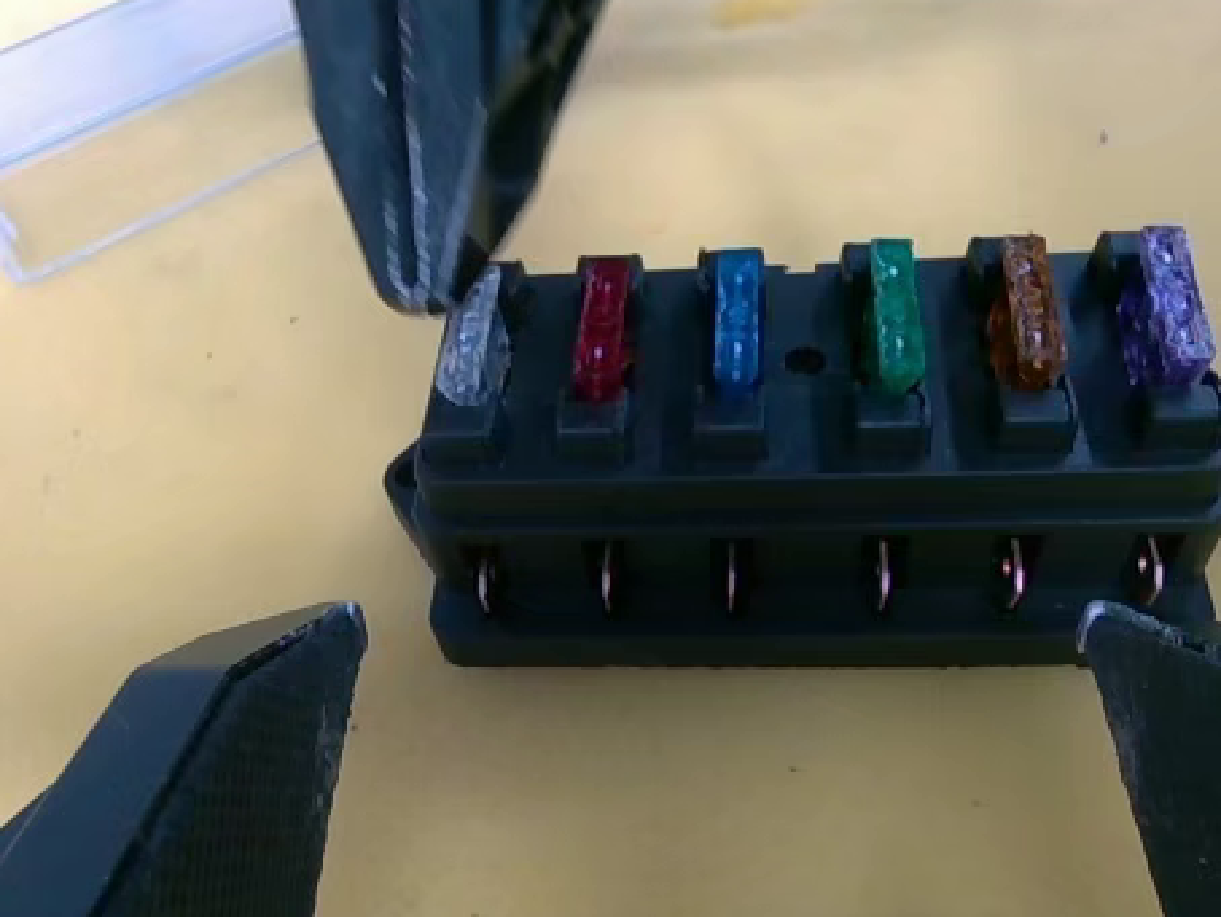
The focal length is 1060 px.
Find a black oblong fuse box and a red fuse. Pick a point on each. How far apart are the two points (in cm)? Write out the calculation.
Black oblong fuse box: at (883, 455), depth ≈ 12.1 cm
Red fuse: at (603, 356), depth ≈ 12.5 cm
Difference in the image plane ≈ 3.4 cm
Depth difference = 12.5 − 12.1 = 0.4 cm
Straight-line distance = √(difference in the image plane² + depth difference²) = √(3.4² + 0.4²) = 3.4 cm
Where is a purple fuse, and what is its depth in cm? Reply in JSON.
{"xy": [1165, 326], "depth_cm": 11.6}
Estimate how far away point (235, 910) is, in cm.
7.3
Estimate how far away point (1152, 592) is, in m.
0.128
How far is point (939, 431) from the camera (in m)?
0.122
